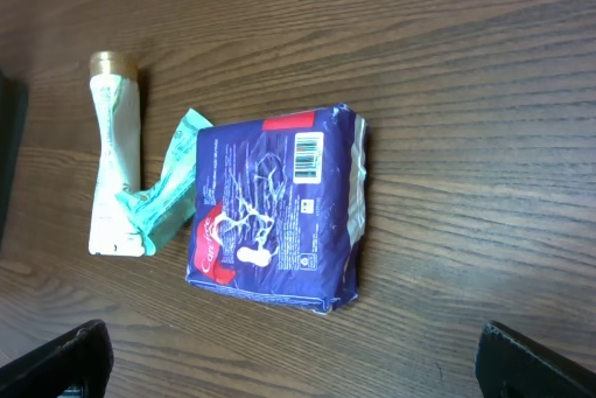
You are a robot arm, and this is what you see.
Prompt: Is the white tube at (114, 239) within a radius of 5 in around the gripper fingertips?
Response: nope

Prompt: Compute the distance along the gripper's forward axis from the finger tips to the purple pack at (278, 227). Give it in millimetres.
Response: 143 mm

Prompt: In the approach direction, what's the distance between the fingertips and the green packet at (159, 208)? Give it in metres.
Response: 0.227 m

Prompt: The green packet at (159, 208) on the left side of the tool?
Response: yep

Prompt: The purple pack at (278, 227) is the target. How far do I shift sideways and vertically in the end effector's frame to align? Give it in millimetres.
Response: left by 9 mm / down by 44 mm

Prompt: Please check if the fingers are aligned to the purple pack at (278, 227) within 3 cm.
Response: nope

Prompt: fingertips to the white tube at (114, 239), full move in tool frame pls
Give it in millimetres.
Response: left by 169 mm / down by 109 mm / forward by 237 mm

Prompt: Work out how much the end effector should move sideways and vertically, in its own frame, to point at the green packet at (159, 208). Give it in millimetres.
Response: left by 118 mm / down by 71 mm

